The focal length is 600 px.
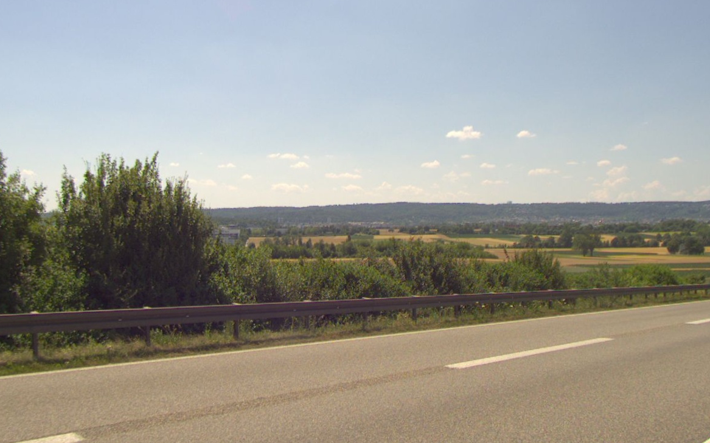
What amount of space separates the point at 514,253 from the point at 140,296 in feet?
71.0

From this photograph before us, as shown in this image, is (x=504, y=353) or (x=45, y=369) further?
(x=504, y=353)

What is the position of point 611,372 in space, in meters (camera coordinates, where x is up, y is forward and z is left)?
(-2.06, 8.89, -3.56)

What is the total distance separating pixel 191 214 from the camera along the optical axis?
15.4 metres

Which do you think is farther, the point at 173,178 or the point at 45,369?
the point at 173,178

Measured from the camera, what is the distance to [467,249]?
950 inches

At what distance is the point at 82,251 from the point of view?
13.7 metres

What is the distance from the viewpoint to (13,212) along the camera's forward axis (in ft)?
40.5

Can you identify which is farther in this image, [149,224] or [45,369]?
[149,224]

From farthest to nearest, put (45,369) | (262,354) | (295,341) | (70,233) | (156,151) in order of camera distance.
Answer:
1. (156,151)
2. (70,233)
3. (295,341)
4. (262,354)
5. (45,369)

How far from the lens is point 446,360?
31.9ft

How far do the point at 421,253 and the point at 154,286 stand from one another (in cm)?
1262

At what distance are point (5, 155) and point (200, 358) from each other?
7.42 metres

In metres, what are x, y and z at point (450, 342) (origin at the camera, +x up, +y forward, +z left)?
(-2.30, 12.05, -1.84)

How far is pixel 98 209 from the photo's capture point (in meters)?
14.0

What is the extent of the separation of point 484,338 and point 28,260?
10.0 meters

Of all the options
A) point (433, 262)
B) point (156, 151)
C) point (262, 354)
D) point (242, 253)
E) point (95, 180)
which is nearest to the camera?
point (262, 354)

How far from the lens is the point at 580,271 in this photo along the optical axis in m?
35.9

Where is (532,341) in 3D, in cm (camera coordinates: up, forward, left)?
(-231, 1237, -347)

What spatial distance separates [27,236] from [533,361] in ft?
35.8

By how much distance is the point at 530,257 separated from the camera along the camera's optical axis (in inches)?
1215

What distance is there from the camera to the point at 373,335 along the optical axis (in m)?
13.0

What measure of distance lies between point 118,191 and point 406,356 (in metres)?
8.63
